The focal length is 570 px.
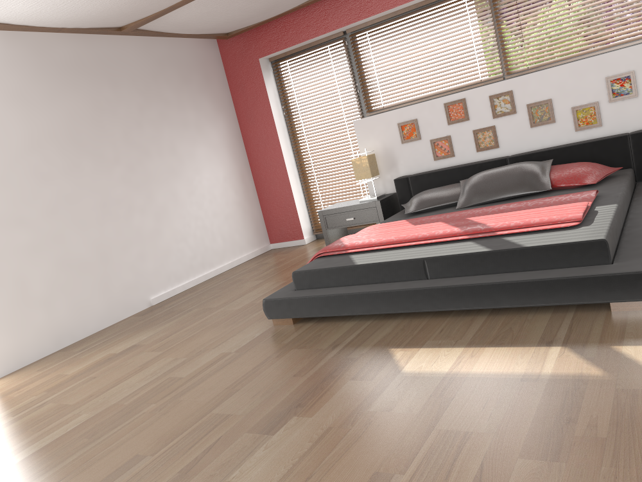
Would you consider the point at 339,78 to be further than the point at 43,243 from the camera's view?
Yes

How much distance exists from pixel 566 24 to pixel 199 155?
12.0 ft

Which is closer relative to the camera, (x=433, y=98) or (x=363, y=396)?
(x=363, y=396)

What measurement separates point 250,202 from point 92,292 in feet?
7.53

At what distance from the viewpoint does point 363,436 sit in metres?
2.06

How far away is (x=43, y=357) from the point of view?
4325 millimetres

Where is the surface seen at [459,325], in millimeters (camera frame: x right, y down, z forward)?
(703, 429, 2891)

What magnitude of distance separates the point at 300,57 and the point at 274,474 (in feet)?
16.4

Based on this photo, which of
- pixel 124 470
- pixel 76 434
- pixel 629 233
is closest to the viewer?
pixel 124 470

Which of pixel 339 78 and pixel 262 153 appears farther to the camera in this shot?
pixel 262 153

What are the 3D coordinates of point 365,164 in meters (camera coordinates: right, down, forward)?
(0.42, -0.72, 5.42)

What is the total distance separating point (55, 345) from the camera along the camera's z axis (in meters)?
4.42

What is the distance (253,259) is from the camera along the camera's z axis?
6.39m

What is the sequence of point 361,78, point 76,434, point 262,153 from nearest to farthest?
point 76,434 < point 361,78 < point 262,153

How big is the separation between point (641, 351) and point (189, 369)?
2271mm

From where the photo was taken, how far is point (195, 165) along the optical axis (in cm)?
590

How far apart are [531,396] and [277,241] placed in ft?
16.0

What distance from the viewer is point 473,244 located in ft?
10.4

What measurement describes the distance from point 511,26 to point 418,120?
1.12 metres

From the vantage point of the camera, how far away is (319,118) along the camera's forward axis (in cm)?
619

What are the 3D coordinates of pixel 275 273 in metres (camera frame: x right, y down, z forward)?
(-0.43, 0.30, 5.32)

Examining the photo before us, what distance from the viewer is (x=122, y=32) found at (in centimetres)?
484

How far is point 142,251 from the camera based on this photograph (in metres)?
5.22
